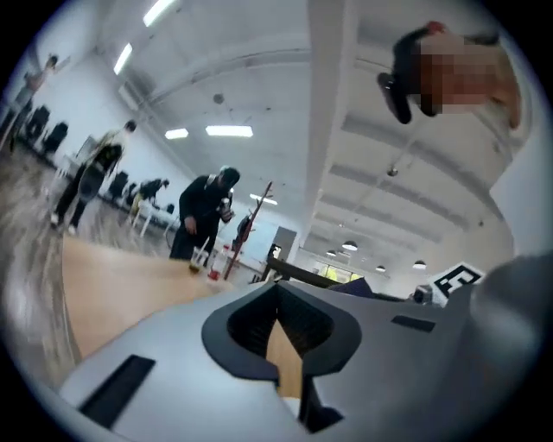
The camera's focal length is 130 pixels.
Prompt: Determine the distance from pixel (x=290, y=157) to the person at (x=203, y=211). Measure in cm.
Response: 310.3 cm

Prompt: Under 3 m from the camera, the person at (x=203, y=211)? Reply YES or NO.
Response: YES

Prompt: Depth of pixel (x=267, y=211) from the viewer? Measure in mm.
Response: 5800 mm

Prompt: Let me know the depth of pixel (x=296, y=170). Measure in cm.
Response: 396.5 cm

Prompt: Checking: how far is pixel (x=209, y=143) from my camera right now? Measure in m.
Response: 4.063 m

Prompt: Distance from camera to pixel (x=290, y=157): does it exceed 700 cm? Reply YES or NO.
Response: NO

